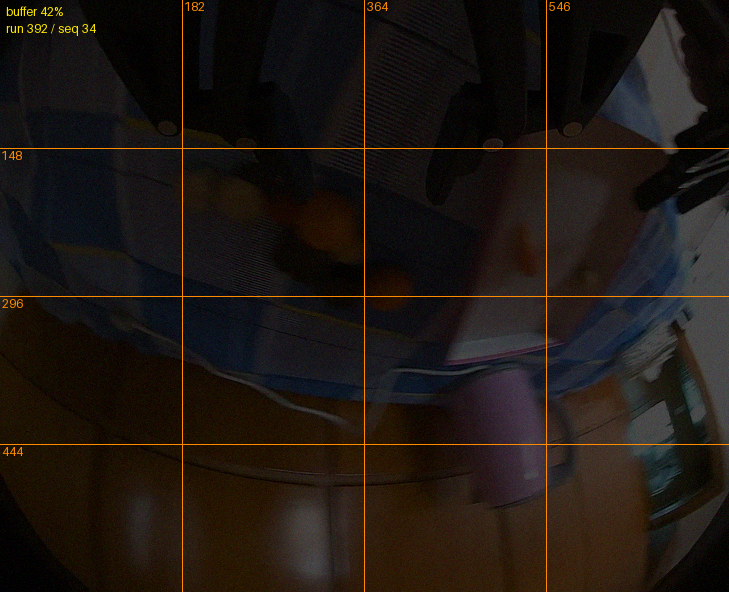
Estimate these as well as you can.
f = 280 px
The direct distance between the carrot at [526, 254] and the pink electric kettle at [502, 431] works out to 11 in.
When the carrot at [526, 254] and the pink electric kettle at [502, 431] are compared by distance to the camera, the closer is the carrot.
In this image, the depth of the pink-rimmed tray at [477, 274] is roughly 8 in.
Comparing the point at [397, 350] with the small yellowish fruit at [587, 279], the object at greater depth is the point at [397, 350].
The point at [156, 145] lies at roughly 6 in from the camera.
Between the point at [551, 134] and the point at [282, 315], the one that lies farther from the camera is the point at [282, 315].
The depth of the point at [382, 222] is 8 in.
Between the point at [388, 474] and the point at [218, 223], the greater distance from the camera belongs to the point at [388, 474].
